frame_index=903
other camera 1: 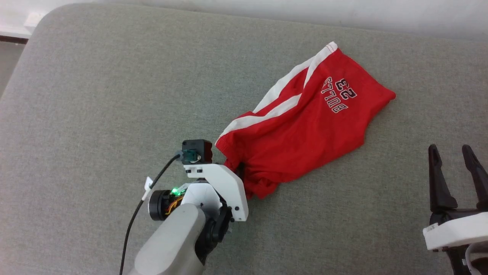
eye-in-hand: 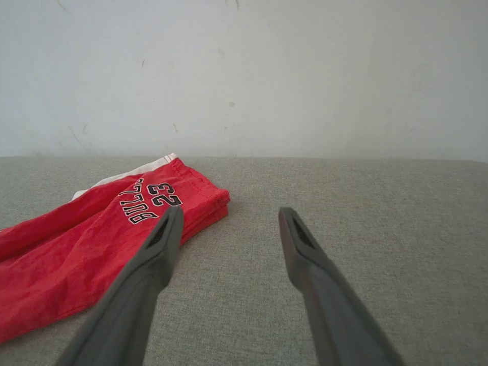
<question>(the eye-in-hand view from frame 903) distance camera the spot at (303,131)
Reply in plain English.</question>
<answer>47.0 cm, roughly.</answer>
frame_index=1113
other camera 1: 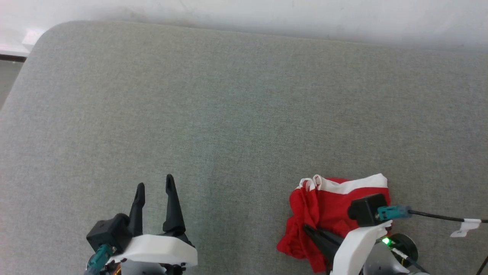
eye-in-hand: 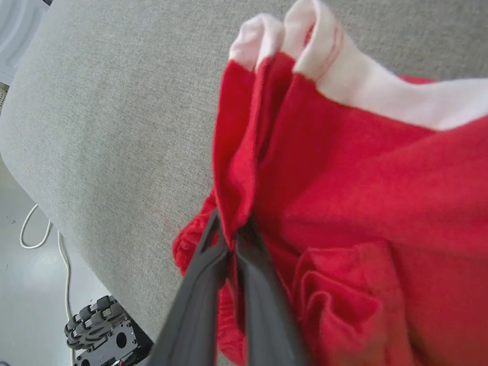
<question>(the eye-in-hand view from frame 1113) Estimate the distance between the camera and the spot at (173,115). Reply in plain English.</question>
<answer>The depth is 17.2 cm.</answer>
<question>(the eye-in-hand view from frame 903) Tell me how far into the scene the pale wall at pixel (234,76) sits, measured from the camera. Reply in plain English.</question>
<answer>Around 42.5 cm.</answer>
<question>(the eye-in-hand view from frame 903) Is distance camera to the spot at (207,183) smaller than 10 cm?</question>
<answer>no</answer>
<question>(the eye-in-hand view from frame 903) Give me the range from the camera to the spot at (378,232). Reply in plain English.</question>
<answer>I'd say 24.8 cm.</answer>
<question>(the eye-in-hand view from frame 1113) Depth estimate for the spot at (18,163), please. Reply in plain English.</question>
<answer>About 30.2 cm from the camera.</answer>
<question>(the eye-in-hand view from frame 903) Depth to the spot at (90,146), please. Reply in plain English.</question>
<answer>Approximately 57.9 cm.</answer>
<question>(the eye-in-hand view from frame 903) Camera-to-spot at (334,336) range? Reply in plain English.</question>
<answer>6.0 cm from the camera.</answer>
